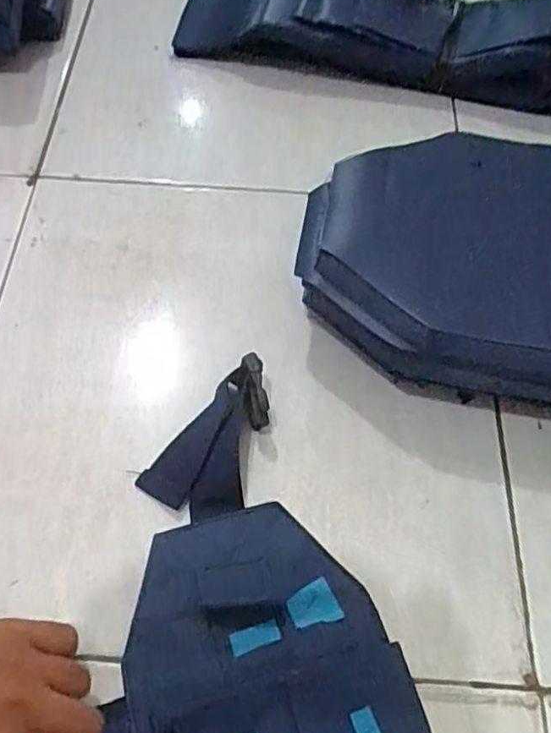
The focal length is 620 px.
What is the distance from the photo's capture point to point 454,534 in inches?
16.82

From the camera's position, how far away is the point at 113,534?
16.35 inches

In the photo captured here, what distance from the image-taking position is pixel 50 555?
40.7cm

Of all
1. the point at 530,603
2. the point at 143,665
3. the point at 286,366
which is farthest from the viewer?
the point at 286,366

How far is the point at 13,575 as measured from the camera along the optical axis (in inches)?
15.68

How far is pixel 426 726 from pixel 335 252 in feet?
0.97

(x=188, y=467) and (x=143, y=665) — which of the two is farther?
(x=188, y=467)

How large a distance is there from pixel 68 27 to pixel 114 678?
636 mm

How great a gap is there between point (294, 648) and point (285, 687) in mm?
23

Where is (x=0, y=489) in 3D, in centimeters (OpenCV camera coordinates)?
(-19.2, 8.6, 42.6)

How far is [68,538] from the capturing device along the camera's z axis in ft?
1.36

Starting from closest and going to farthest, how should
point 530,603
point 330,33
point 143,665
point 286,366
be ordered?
point 143,665, point 530,603, point 286,366, point 330,33

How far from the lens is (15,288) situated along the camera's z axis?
1.674 ft

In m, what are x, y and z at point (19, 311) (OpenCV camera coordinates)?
(-0.208, -0.045, 0.499)

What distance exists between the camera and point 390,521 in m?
0.43

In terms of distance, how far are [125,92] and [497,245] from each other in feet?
1.33

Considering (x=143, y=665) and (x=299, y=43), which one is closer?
(x=143, y=665)

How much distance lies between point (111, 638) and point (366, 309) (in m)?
0.27

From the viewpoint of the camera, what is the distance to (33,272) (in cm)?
51.7

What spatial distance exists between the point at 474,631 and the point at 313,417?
0.576ft

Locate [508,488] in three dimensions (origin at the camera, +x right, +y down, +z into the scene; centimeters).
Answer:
(16.4, 8.6, 44.4)

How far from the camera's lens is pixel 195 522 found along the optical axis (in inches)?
16.52

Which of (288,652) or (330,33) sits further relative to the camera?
(330,33)
